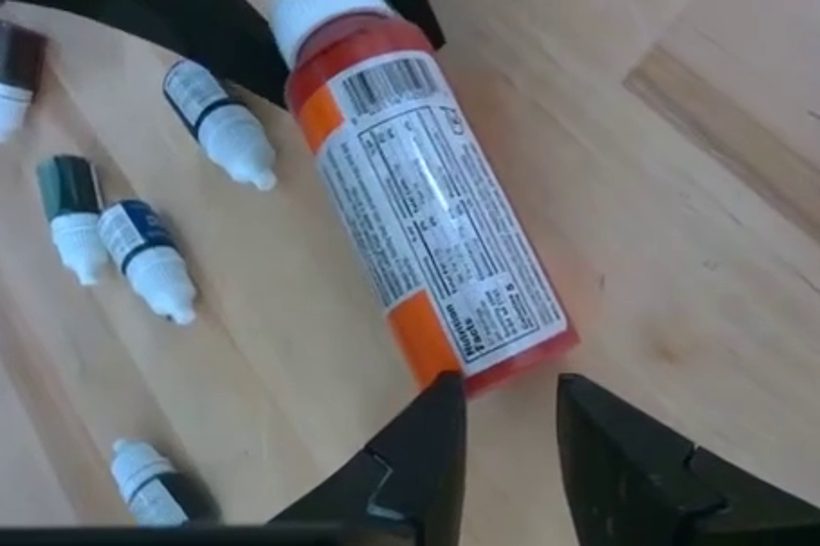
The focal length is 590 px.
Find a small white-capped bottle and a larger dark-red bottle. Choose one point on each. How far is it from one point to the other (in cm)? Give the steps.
Small white-capped bottle: pixel (224, 127), depth ≈ 14.6 cm
Larger dark-red bottle: pixel (476, 314), depth ≈ 10.4 cm
Offset in the image plane ≈ 7.8 cm
Depth offset = 14.6 - 10.4 = 4.2 cm
Total distance = √(offset in the image plane² + depth offset²) = √(7.8² + 4.2²) = 8.9 cm
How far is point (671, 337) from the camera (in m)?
0.110
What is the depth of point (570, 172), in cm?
11.8
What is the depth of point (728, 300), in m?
0.105
